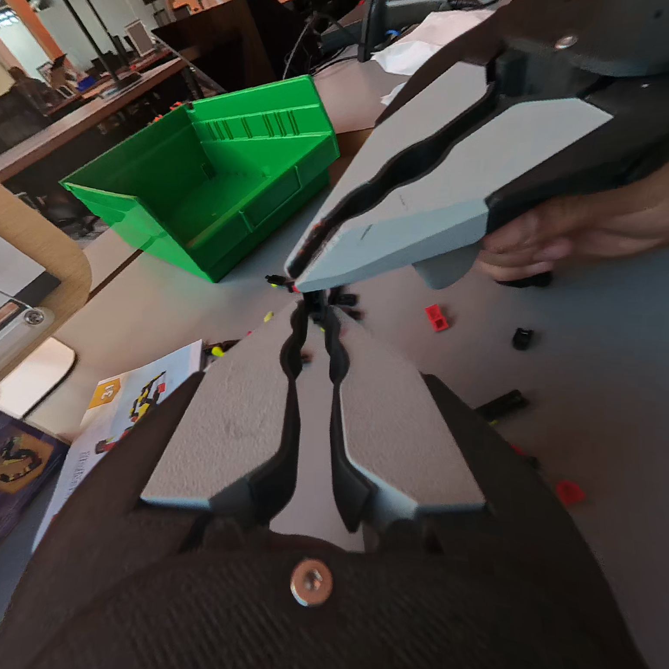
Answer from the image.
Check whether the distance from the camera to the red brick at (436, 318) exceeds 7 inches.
Yep
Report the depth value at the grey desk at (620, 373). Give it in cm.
17.1 centimeters
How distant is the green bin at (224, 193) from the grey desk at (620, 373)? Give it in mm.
490 millimeters
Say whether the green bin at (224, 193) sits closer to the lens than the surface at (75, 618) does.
Nope
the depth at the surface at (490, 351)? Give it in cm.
20.0 centimeters
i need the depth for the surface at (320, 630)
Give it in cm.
4.5 centimeters
